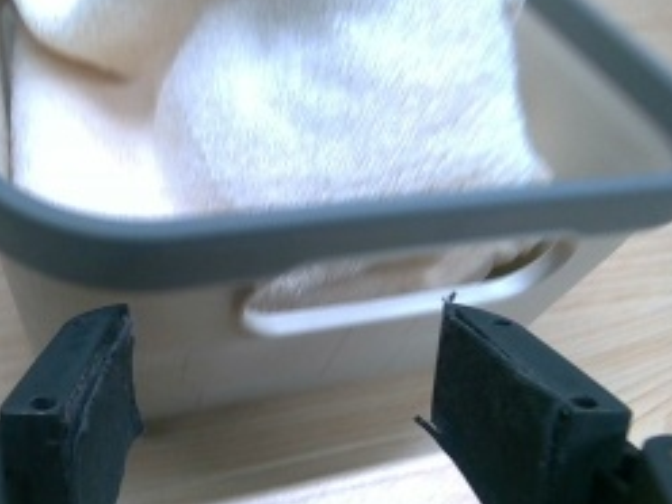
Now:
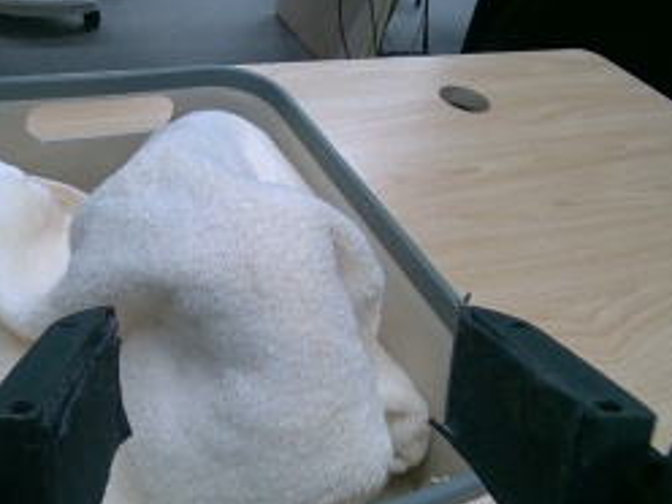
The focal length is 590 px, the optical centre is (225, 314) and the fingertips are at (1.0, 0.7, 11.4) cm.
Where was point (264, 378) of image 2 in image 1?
[386, 23]
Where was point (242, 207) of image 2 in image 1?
out of view
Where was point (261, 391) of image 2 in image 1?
[381, 39]
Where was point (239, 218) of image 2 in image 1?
out of view
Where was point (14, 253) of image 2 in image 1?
out of view
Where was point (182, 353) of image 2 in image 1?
[271, 17]
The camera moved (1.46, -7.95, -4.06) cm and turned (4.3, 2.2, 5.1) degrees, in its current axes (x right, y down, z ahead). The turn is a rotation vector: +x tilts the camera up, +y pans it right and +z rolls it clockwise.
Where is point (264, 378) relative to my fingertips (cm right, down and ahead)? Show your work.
Match in image 1: (386, 23)
Lens distortion: small
Corrected for the turn = (386, 23) rotated by (-4.3, -2.2, -5.1) degrees = (334, 67)
Disparity in y = 67 - 378 = -311 px
Pixels from centre = 67 - 314 = -247 px
Depth = (focal length * move down - pixels from centre * move ahead) / disparity = (590 * (-7.95) - (-247) * (-4.06)) / (-311) = (-4690.5 - 1002.82) / (-311) = -5693.32 / (-311) = 18.3 cm
Right of the camera = (x - centre x) * depth / focal length = (264 - 225) * 18.3 / 590 = 1.2 cm
Down from the camera = (y - centre y) * depth / focal length = (378 - 314) * 18.3 / 590 = 2.0 cm
From the fingertips = (right, down, depth) - fingertips = (1.2, 2.0, 18.3) - (1.0, 0.7, 11.4) = (0.2, 1.3, 6.9) cm
Between the fingers? no
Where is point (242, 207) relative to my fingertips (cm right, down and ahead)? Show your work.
Match in image 1: out of view, so can't triangulate
Depth by eye ≈ 19.3 cm
Right of the camera = (x - centre x) * depth / focal length = (242 - 225) * 19.3 / 590 = 0.6 cm
Down from the camera = (y - centre y) * depth / focal length = (207 - 314) * 19.3 / 590 = -3.5 cm
From the fingertips = (right, down, depth) - fingertips = (0.6, -3.5, 19.3) - (1.0, 0.7, 11.4) = (-0.4, -4.2, 7.9) cm
Between the fingers? no
